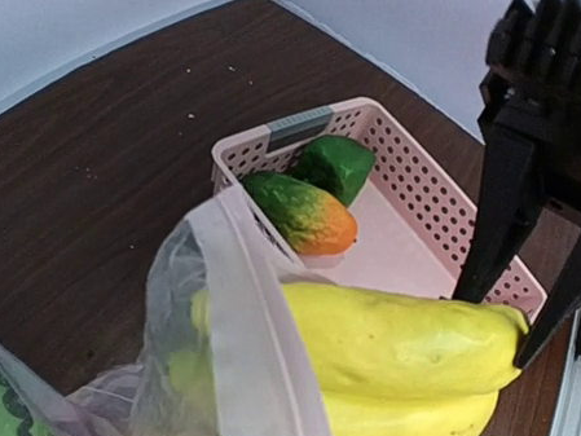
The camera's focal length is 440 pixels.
The depth of the banana @ (390, 352) is 12.2cm.
Of the surface at (9, 154) and the surface at (484, 234), the more remote from the camera is the surface at (9, 154).
Comparing how far the surface at (553, 115) and the surface at (22, 340) are from the camera, the nearer is the surface at (553, 115).
The distance from the banana @ (390, 352) to the surface at (22, 340) is 30.7cm.
From the camera's viewpoint, the closer of the surface at (299, 174) and the surface at (441, 139) is the surface at (299, 174).
The surface at (183, 39) is at a depth of 56.9cm.
The distance from the surface at (484, 234) to the surface at (441, 139) is 49.5cm.
